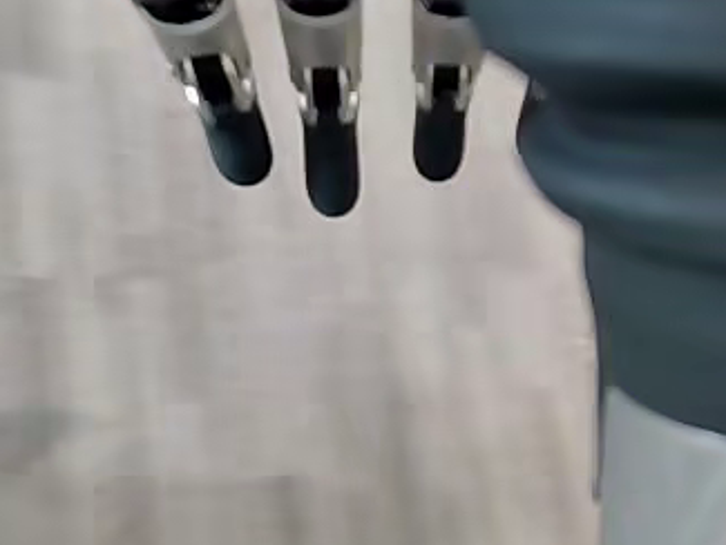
How far into the scene is the surface at (669, 496), counting from the camera?
a: 16.3 cm
b: 10.3 cm
c: 25.9 cm
d: 41.1 cm
Answer: b: 10.3 cm
How far off is the surface at (331, 81) from whoever took this picture?
a: 58.1 cm
b: 17.7 cm
c: 32.0 cm
d: 9.7 cm
Answer: b: 17.7 cm
Range to the surface at (633, 479)?
a: 10.5 cm
b: 18.7 cm
Answer: a: 10.5 cm
For this image, determine the depth of the surface at (541, 157).
a: 3.7 cm
b: 6.7 cm
Answer: b: 6.7 cm
Looking at this photo, what's the depth of the surface at (186, 177)?
a: 29.4 cm
b: 61.1 cm
Answer: b: 61.1 cm
Estimate the camera's range to the surface at (318, 164).
a: 40.0 cm
b: 20.1 cm
Answer: b: 20.1 cm
